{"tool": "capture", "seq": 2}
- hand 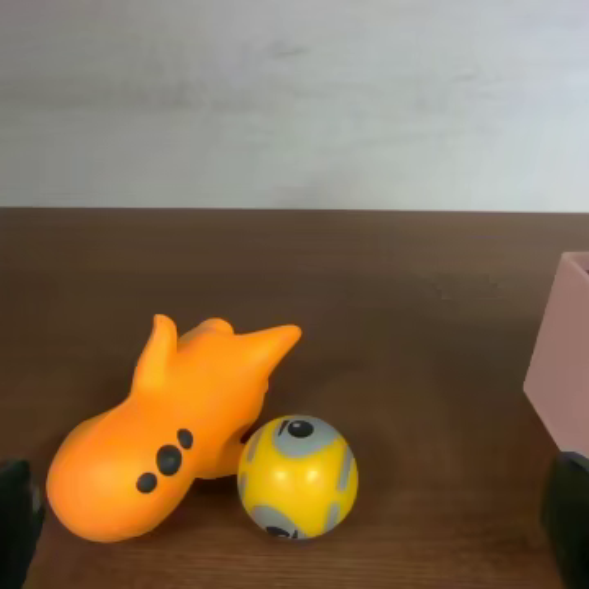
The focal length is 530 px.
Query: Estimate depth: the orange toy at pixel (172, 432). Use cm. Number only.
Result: 25.6
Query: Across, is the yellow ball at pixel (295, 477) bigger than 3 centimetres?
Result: Yes
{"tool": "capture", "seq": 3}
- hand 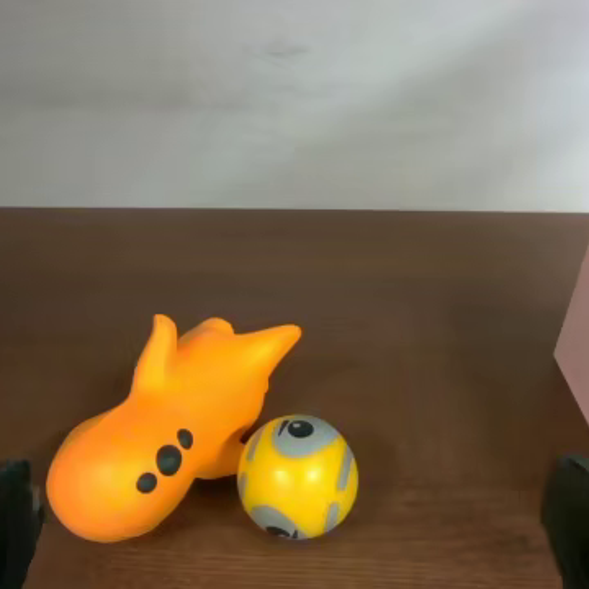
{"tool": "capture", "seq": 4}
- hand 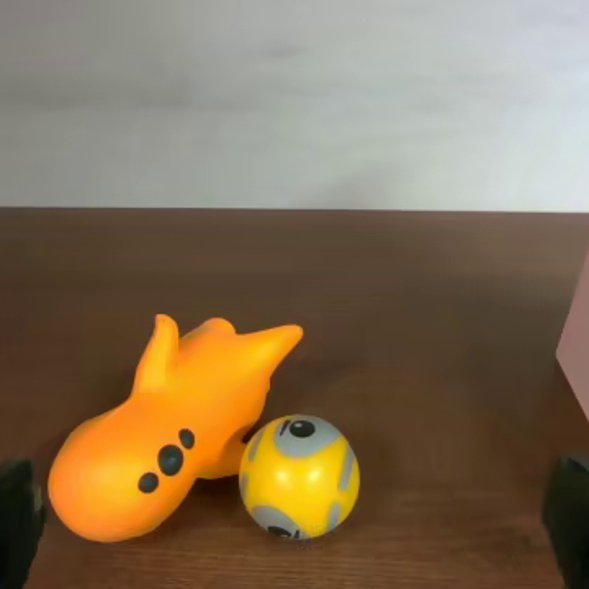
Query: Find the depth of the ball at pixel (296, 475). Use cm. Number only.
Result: 24.0
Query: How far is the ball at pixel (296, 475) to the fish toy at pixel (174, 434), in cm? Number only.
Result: 6.1
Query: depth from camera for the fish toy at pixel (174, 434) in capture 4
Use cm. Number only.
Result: 25.2
